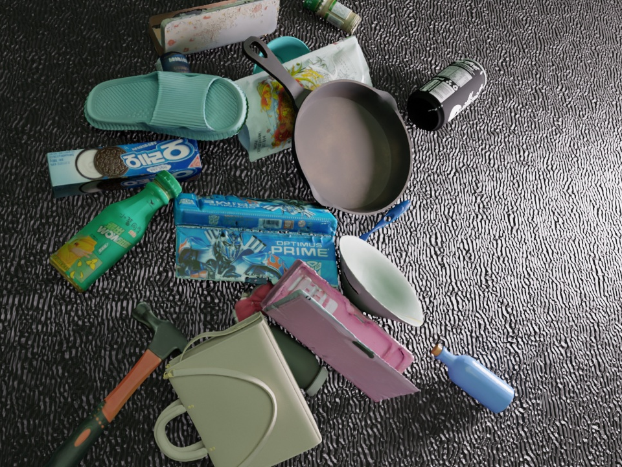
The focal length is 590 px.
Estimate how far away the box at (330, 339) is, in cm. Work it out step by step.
Opposite edges: (278, 280), (413, 393)
Actual size across the line of sight ≈ 24.2 cm
Apparent size = √((413 - 278)² + (393 - 280)²) = 176 px
Depth = focal length × actual size / apparent size = 590 × 24.2 / 176 = 81.1 cm
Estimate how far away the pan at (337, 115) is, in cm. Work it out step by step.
Opposite edges: (259, 38), (343, 211)
Actual size across the line of sight ≈ 31.3 cm
Apparent size = √((343 - 259)² + (211 - 38)²) = 192 px
Depth = focal length × actual size / apparent size = 590 × 31.3 / 192 = 96.2 cm
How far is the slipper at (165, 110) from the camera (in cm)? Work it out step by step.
Opposite edges: (86, 96), (246, 113)
Actual size across the line of sight ≈ 24.6 cm
Apparent size = √((246 - 86)² + (113 - 96)²) = 161 px
Depth = focal length × actual size / apparent size = 590 × 24.6 / 161 = 90.1 cm
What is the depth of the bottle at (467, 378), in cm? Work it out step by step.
Opposite edges: (433, 348), (509, 404)
Actual size across the line of sight ≈ 14.5 cm
Apparent size = √((509 - 433)² + (404 - 348)²) = 94 px
Depth = focal length × actual size / apparent size = 590 × 14.5 / 94 = 91.0 cm
